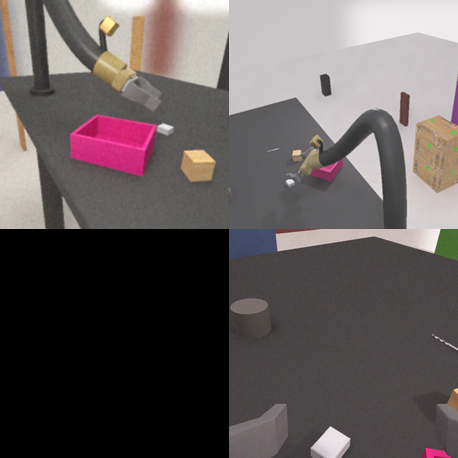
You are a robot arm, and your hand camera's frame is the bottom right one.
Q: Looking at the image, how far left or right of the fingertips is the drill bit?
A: right: 13.8 cm
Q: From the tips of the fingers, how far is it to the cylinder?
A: around 25.0 cm
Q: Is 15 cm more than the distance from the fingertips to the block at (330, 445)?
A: yes
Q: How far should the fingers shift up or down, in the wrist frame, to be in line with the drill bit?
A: up: 2.4 cm
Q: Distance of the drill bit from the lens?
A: around 38.5 cm
